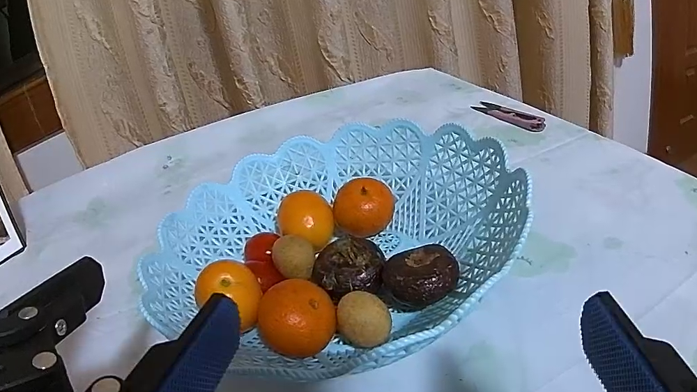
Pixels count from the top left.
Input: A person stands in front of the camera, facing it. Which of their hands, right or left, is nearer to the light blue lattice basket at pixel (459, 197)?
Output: left
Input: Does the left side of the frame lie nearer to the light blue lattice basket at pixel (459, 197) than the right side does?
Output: no
